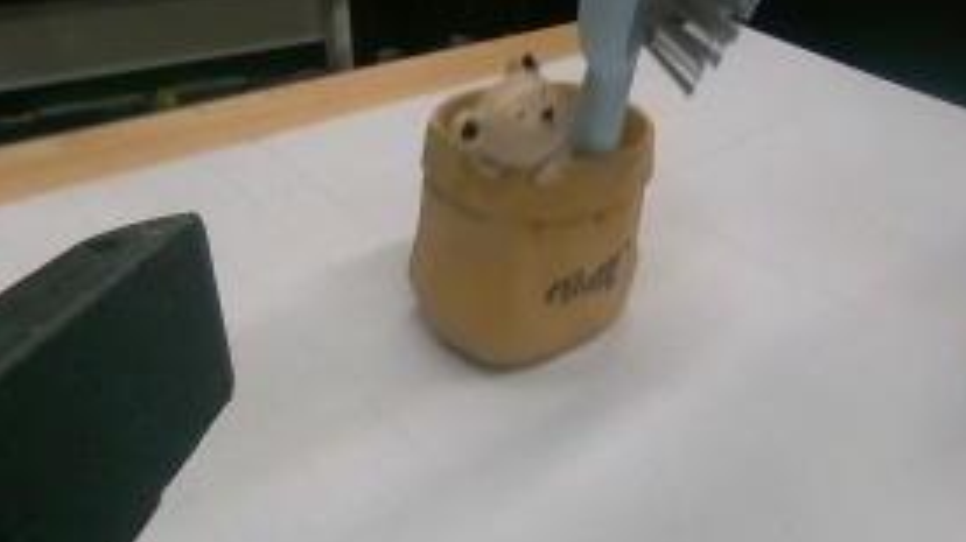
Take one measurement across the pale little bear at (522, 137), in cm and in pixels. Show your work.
Physical size ≈ 3.2 cm
Edges: (487, 87), (551, 179)
Size in pixels = sqrt((551 - 487)^2 + (179 - 87)^2) = 112 px
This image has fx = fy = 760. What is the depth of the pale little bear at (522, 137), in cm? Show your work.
Distance from the camera = focal length * physical size / size in pixels = 760 * 3.2 / 112 = 21.7 cm
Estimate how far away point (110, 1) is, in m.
1.452
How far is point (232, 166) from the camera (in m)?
0.364
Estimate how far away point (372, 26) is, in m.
2.219
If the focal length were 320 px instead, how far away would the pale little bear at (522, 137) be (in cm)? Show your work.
Distance from the camera = focal length * physical size / size in pixels = 320 * 3.2 / 112 = 9.1 cm
